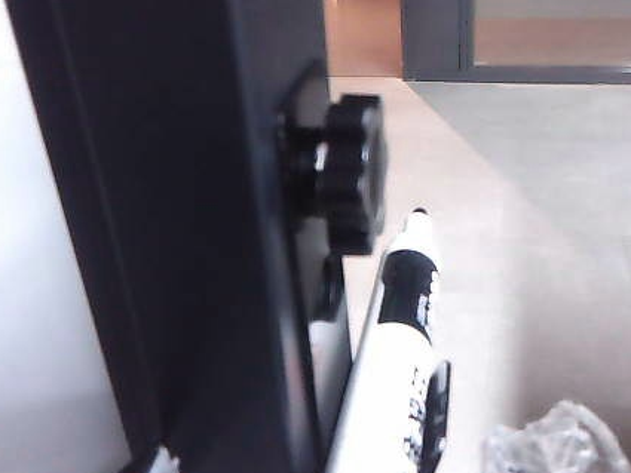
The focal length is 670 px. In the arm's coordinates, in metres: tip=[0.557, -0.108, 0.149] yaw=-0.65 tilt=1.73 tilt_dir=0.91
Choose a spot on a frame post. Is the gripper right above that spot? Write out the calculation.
Frame post: at (177, 129)
Going straight down, the gripper lands at: (329, 447)
Offset right in the image ≈ -0.014 m
Offset up in the image ≈ 0.000 m
Image right, in the arm's axes = (cos(yaw), sin(yaw)) = (cos(-0.65), sin(-0.65)) = (0.796, -0.605)
Image up, in the arm's axes = (-sin(yaw), cos(yaw)) = (0.605, 0.796)
Move = offset right × image right + offset up × image up = -0.014 × (0.796, -0.605) + 0.000 × (0.605, 0.796) = (-0.011, 0.008) m
New position = tip + move = (0.557, -0.108) + (-0.011, 0.008) = (0.546, -0.100) m
Length of the move = √((-0.011)² + 0.008²) = 0.014 m
Lined up (within 0.02 m)? 0.014 < 0.02, so yes
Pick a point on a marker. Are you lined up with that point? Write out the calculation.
Marker: at (394, 395)
Going straight down, the gripper lands at: (329, 447)
Offset right in the image ≈ 0.009 m
Offset up in the image ≈ 0.017 m
Image right, in the arm's axes = (cos(yaw), sin(yaw)) = (cos(-0.65), sin(-0.65)) = (0.796, -0.605)
Image up, in the arm's axes = (-sin(yaw), cos(yaw)) = (0.605, 0.796)
Move = offset right × image right + offset up × image up = 0.009 × (0.796, -0.605) + 0.017 × (0.605, 0.796) = (0.017, 0.008) m
New position = tip + move = (0.557, -0.108) + (0.017, 0.008) = (0.574, -0.100) m
Length of the move = √(0.017² + 0.008²) = 0.019 m
Lined up (within 0.02 m)? 0.019 < 0.02, so yes
